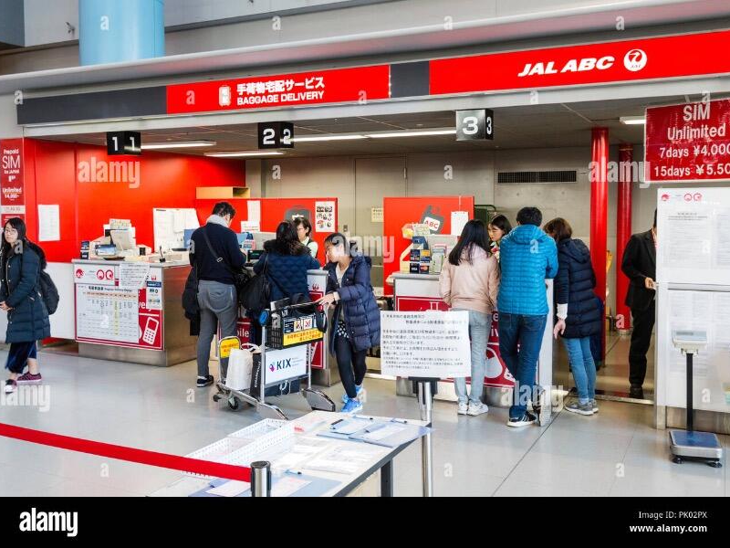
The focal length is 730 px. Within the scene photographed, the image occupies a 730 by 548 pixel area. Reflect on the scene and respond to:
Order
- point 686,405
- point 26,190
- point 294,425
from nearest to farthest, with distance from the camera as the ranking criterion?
point 294,425 < point 686,405 < point 26,190

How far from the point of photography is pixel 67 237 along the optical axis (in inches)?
358

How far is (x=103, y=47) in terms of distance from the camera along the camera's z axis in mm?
7341

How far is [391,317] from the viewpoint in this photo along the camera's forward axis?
3926 millimetres

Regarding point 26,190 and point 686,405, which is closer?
point 686,405

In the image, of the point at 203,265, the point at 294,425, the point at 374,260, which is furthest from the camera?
the point at 374,260

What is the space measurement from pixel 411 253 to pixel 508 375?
1.38 m

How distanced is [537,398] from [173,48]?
5.27 m

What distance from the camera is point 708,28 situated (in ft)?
16.8

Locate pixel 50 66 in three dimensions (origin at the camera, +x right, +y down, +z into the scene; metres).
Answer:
(-3.75, -2.48, 8.68)

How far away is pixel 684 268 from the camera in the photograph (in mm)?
5315

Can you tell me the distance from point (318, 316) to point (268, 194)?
25.6 feet

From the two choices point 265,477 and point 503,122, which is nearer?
point 265,477

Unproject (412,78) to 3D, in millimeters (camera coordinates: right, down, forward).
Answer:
(413, -1689, 6278)

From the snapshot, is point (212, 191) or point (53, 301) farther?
point (212, 191)

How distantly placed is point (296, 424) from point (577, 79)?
3750 millimetres

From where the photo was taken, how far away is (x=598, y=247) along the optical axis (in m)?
7.72

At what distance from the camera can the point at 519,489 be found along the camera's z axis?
4.29 m

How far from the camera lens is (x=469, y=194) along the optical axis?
11418 millimetres

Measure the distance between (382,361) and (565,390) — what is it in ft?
10.3

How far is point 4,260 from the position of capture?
6.40m

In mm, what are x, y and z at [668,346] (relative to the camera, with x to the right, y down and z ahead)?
(2230, 533, 5353)

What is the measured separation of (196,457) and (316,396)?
11.2 feet
